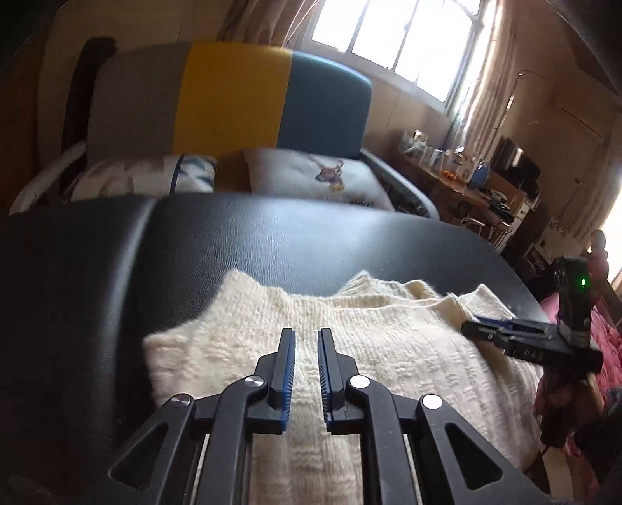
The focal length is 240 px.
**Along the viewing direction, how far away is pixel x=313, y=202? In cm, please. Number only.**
41.9

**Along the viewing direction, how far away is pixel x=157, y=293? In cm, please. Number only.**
20.6

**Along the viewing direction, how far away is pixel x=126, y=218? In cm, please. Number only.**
26.5

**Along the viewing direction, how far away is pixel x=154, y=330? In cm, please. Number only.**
17.7

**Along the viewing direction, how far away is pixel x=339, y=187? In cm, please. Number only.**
74.7

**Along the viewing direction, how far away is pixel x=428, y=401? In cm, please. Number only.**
6.4

